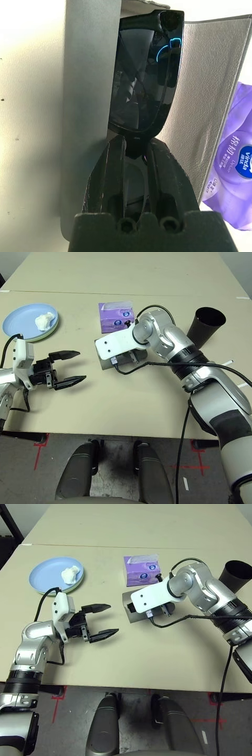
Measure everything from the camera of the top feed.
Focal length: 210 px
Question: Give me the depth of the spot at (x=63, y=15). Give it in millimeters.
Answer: Approximately 110 mm.

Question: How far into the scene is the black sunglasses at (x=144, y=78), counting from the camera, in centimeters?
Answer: It's 11.0 cm away.

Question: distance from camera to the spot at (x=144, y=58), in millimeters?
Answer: Looks like 107 mm.

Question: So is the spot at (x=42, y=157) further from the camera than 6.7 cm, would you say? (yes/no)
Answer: Yes

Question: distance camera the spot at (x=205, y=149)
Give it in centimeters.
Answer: 13.7 cm from the camera.

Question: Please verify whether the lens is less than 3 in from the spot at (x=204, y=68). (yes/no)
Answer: No

